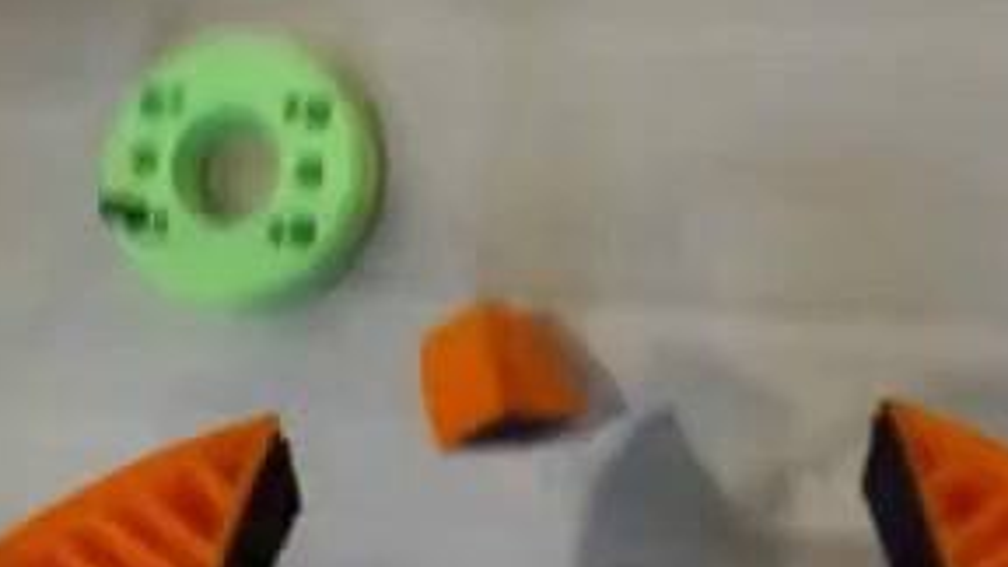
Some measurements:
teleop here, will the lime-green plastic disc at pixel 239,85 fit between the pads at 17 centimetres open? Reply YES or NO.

YES

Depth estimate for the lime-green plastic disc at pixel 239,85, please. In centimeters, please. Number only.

39.9

